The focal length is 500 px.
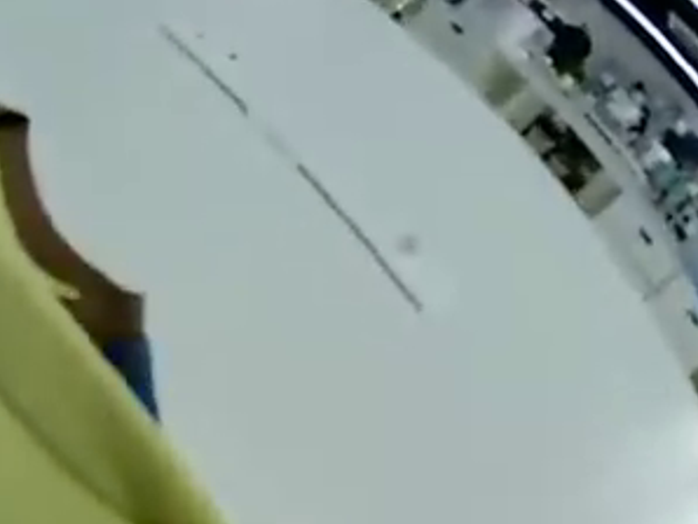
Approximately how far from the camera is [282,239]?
9.94 inches

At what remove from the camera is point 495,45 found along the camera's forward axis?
6.477 feet

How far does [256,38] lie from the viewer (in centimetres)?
41.1

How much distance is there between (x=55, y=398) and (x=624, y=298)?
2.310 ft

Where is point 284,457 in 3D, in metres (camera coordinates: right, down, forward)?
(-0.023, 0.074, 0.176)

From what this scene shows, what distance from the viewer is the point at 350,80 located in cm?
46.0

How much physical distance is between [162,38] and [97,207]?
0.648 feet

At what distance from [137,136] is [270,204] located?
3.20 inches

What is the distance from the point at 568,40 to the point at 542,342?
5.417 m

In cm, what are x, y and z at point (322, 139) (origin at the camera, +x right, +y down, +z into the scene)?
(-1.6, -8.8, 34.7)

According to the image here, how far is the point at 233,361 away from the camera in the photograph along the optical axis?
18.9cm

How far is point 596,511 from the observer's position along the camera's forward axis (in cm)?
28.9

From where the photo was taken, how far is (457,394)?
0.857ft

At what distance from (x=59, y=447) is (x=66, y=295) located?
0.210 feet

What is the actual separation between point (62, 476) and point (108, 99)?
217mm

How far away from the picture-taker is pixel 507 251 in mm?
423

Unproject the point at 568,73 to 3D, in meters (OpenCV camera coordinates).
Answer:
(2.371, -1.978, 4.544)

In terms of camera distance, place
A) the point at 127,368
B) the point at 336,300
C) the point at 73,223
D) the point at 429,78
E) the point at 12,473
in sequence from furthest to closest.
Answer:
the point at 429,78 > the point at 336,300 > the point at 73,223 > the point at 127,368 > the point at 12,473

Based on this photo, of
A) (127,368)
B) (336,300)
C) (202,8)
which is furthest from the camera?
(202,8)

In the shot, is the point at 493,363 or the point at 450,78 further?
the point at 450,78

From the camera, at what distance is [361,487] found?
0.615ft

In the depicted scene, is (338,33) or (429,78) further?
(429,78)

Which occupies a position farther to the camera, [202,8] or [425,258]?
[202,8]
